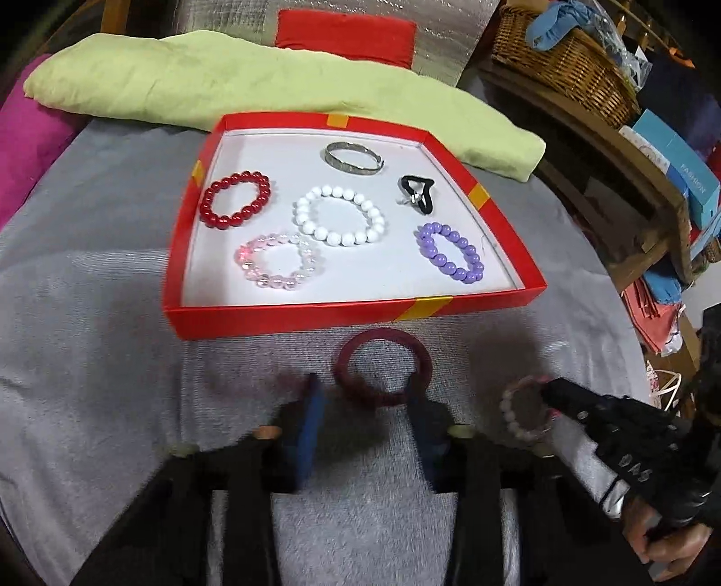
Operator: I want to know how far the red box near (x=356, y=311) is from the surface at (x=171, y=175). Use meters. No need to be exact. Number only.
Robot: 0.23
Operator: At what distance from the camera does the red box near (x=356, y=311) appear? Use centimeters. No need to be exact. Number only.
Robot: 14
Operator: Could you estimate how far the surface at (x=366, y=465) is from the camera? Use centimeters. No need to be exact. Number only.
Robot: 12
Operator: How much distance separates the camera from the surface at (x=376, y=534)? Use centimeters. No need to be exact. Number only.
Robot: 10
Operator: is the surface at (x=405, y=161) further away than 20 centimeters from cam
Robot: Yes.
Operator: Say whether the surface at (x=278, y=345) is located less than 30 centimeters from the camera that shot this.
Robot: Yes.
